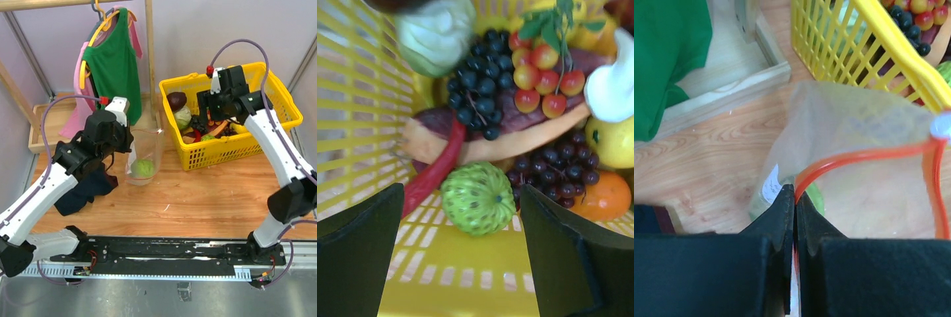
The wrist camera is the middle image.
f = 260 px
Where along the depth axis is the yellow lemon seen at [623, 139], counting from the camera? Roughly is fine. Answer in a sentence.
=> From the viewpoint of this photo, the yellow lemon seen at [623, 139] is 27 cm away.
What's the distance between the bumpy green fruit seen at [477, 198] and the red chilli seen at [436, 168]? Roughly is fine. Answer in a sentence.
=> The bumpy green fruit seen at [477, 198] and the red chilli seen at [436, 168] are 5 cm apart.
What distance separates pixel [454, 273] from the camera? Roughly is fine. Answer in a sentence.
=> Measured from the camera, pixel [454, 273] is 21 cm away.
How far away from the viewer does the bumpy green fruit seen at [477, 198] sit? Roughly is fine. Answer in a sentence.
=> The bumpy green fruit seen at [477, 198] lies at roughly 24 cm from the camera.
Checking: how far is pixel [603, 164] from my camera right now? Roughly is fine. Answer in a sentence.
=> Pixel [603, 164] appears at a camera distance of 31 cm.
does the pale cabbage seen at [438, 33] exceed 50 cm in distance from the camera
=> no
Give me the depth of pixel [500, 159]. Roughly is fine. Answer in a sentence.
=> Pixel [500, 159] has a depth from the camera of 28 cm.
